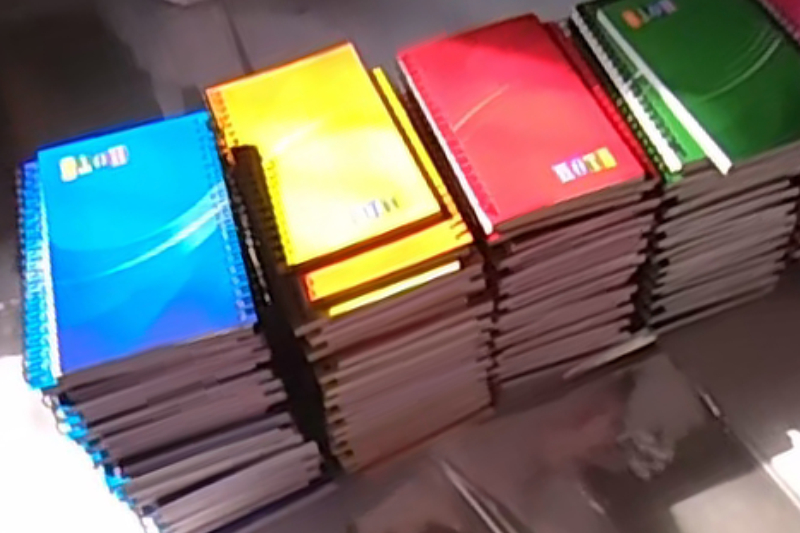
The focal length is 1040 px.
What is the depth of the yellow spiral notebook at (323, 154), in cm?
52.1
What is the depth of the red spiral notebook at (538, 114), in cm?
53.3
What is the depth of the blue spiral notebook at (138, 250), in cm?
46.7
